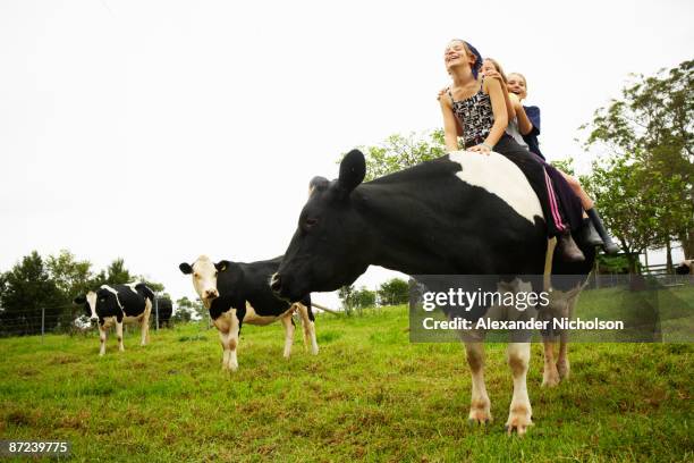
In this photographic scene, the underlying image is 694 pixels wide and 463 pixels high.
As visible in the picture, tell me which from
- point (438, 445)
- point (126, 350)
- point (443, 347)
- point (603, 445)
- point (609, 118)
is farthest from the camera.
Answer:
point (609, 118)

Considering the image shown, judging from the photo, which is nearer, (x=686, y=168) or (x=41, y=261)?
(x=686, y=168)

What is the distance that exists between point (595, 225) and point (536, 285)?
1.41 m

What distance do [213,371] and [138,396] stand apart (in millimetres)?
2022

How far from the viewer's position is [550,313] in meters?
5.22

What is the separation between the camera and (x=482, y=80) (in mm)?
4449

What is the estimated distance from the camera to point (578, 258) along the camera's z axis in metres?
4.02

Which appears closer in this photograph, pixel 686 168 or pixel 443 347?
pixel 443 347

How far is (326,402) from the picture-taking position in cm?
557

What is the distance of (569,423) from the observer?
376 centimetres

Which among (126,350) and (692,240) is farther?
(692,240)

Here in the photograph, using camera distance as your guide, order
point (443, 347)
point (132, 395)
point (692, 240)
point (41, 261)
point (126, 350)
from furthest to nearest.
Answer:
point (41, 261), point (692, 240), point (126, 350), point (443, 347), point (132, 395)

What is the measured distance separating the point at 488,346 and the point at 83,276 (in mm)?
57517

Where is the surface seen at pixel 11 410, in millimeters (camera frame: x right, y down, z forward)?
(-3996, 2130, 6234)

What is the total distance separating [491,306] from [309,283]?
1.37 metres

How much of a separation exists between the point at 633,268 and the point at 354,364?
18.5 m

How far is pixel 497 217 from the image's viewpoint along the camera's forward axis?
12.3ft

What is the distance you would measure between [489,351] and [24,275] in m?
50.9

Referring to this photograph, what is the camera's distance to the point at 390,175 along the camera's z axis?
13.3ft

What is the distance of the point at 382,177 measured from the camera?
407 cm

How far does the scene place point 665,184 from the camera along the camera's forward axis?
984 inches

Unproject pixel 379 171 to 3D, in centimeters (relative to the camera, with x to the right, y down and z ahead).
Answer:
(189, -348, 3058)

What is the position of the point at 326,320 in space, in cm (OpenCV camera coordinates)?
(-85, 361, 2122)
